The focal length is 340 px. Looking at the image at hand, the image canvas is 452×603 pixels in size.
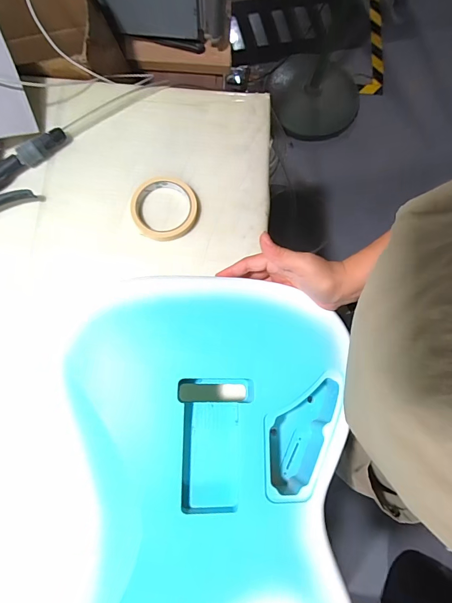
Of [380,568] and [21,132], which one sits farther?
[380,568]

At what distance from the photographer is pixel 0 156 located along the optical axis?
504 mm

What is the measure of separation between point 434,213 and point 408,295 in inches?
2.00

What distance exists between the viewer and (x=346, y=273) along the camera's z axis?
345 millimetres

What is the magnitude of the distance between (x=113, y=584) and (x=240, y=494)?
0.134 m

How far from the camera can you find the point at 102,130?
20.69 inches

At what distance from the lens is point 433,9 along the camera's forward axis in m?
1.352

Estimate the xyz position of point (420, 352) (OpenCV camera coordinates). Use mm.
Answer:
(109, 29, 190)

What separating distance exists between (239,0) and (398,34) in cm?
68.2

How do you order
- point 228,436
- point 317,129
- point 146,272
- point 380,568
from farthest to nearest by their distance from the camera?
point 317,129 > point 380,568 > point 146,272 > point 228,436

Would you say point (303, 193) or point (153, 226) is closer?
point (153, 226)

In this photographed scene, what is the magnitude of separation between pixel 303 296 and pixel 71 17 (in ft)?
2.272

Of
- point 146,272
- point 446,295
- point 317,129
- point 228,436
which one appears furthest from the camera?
point 317,129

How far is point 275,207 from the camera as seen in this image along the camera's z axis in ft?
4.124

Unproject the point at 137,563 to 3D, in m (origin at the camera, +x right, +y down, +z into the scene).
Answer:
(-0.082, 0.242, 0.312)

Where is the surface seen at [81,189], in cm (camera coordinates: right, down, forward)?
(-21.7, -16.9, 50.9)

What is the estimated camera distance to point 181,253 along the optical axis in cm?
49.0

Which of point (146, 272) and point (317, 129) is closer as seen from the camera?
point (146, 272)

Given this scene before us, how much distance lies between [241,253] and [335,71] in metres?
1.306

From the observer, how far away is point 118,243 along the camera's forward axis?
1.622ft

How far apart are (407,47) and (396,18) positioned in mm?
188

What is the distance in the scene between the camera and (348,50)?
1376 millimetres

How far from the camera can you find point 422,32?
136.5cm
